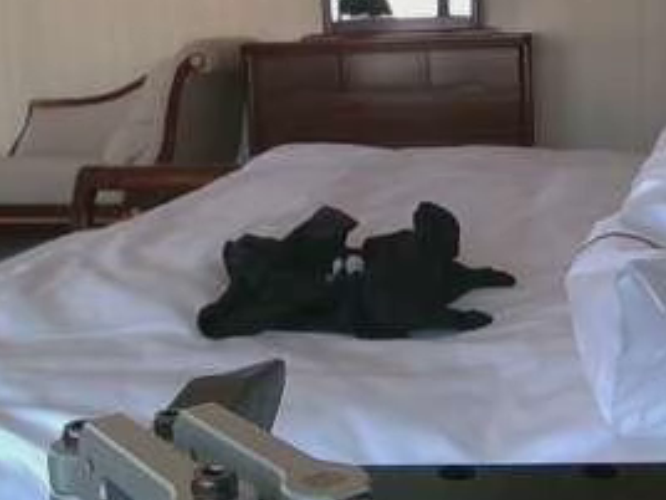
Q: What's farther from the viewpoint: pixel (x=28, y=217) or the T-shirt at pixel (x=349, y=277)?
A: pixel (x=28, y=217)
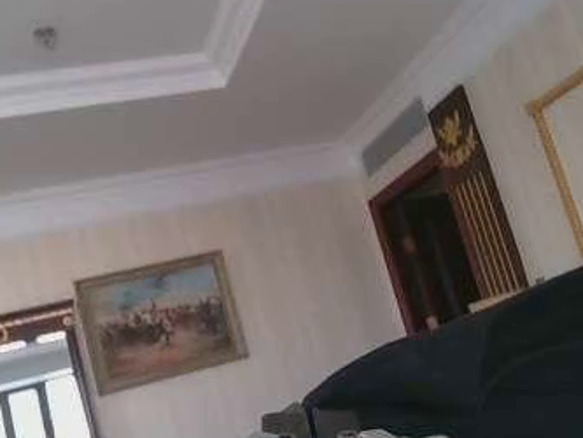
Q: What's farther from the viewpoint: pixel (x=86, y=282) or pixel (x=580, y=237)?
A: pixel (x=86, y=282)
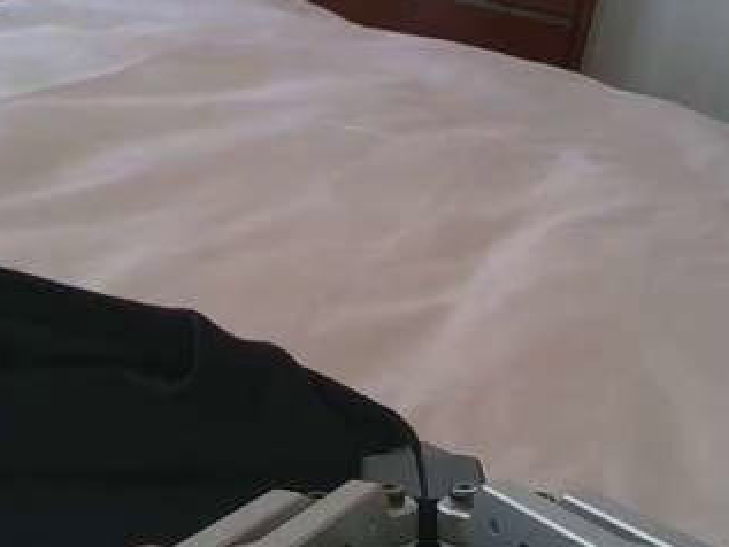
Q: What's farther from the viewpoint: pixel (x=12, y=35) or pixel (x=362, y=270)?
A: pixel (x=12, y=35)
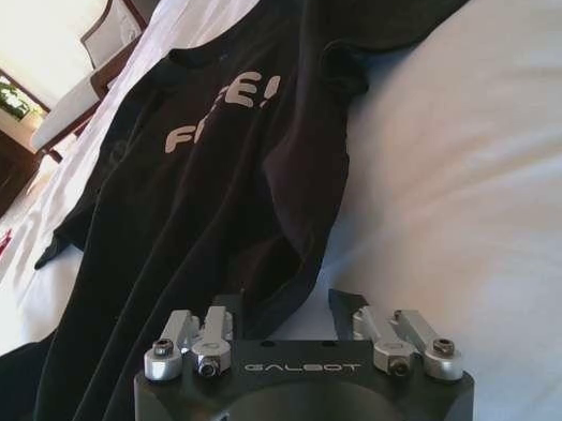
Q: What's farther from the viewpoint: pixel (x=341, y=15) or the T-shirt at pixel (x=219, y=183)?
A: pixel (x=341, y=15)
